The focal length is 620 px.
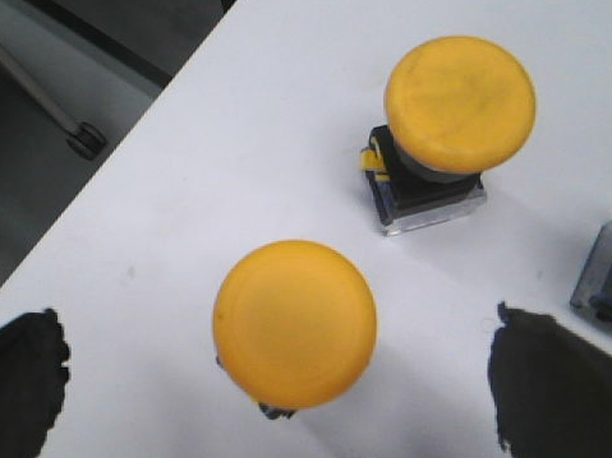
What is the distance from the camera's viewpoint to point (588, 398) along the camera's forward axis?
8.2 centimetres

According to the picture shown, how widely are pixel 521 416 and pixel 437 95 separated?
8.8cm

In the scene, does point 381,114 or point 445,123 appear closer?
point 445,123

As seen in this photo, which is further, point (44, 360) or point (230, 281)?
point (230, 281)

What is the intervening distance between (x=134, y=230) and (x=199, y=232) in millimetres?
24

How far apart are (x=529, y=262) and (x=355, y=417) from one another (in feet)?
0.27

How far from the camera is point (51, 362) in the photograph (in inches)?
3.86

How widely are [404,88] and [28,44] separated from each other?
109.5cm

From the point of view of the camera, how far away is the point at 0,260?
3.195ft

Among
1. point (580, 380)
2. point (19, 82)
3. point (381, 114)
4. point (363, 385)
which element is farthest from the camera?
point (19, 82)

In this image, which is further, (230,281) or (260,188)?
(260,188)

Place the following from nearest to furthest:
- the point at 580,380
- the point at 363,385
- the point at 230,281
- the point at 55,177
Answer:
the point at 580,380 → the point at 230,281 → the point at 363,385 → the point at 55,177

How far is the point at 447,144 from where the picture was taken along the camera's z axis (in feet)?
0.51

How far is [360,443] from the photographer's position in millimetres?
207

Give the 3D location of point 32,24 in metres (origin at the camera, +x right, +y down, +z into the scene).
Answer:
(-0.487, -0.364, 1.095)

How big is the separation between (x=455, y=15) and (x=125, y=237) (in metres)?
0.16

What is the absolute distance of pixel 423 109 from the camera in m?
0.16

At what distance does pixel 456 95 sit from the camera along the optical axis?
0.525ft

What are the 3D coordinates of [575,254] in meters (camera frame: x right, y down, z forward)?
(0.094, 0.009, 0.225)

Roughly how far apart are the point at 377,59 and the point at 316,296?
135 mm

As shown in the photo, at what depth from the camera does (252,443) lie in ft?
0.68

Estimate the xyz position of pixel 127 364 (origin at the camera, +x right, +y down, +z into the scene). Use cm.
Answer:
(-6.1, 4.6, 21.3)

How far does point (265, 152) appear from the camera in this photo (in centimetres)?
23.6
